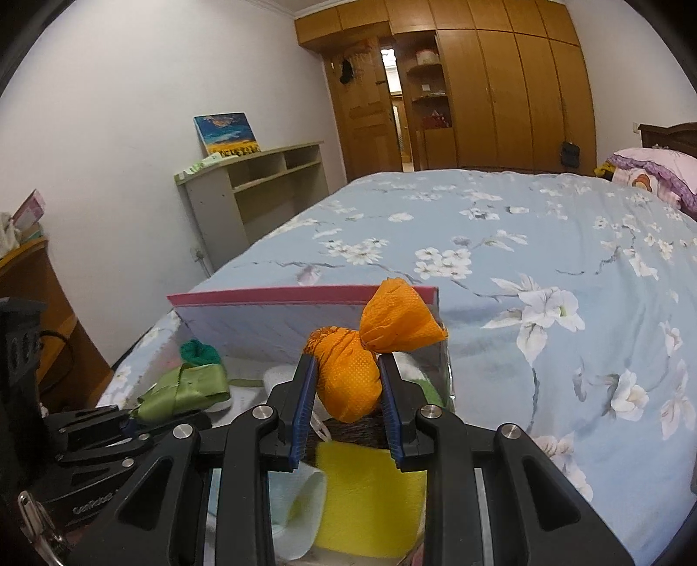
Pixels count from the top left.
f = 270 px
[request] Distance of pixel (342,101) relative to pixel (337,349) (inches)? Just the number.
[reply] 140.0
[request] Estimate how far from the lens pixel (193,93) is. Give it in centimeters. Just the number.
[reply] 113.7
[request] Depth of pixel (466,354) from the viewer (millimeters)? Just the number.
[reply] 209
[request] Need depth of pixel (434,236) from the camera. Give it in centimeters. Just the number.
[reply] 45.4
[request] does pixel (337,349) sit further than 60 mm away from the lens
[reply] Yes
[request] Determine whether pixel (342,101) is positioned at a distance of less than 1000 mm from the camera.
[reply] No
